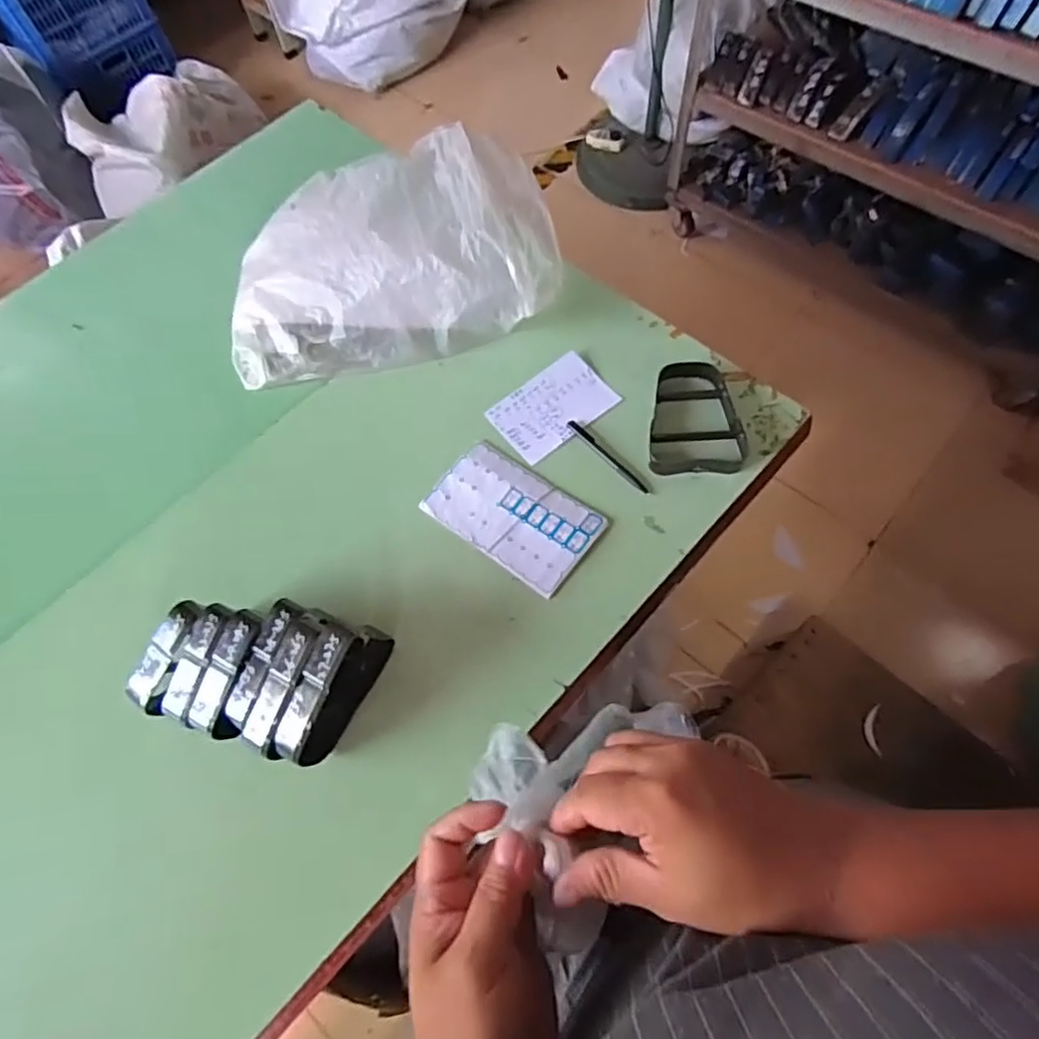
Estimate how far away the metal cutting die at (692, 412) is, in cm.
84.0
